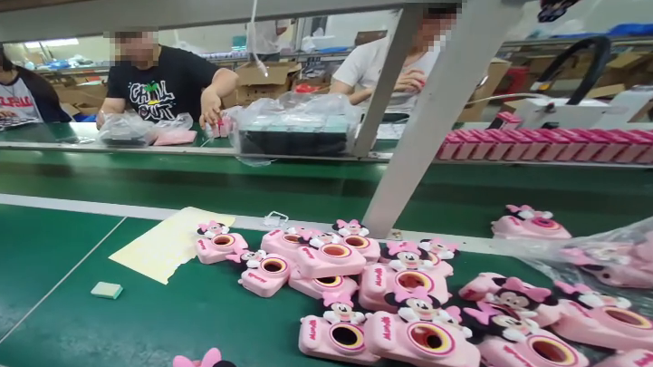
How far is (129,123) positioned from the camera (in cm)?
93.0

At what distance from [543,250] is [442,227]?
0.910m

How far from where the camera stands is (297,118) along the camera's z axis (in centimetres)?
92.7

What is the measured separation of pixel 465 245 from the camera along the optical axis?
0.634 m

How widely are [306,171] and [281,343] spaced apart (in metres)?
0.774

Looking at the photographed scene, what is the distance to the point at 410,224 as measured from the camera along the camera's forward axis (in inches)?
57.22

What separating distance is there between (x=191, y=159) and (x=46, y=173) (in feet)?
3.872

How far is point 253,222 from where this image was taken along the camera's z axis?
0.564m

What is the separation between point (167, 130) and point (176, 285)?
865 millimetres

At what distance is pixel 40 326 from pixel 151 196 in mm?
908

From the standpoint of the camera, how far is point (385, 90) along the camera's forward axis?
33.96 inches

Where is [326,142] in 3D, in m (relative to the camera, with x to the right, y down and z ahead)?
(-0.008, -0.156, 0.947)

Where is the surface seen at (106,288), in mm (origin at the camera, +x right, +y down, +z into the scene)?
(-328, 209, 333)

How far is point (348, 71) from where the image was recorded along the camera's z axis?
5.012 feet

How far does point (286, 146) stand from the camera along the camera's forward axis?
0.924m

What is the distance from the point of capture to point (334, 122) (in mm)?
1009

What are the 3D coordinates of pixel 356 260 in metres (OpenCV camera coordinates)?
(0.044, 0.143, 0.426)
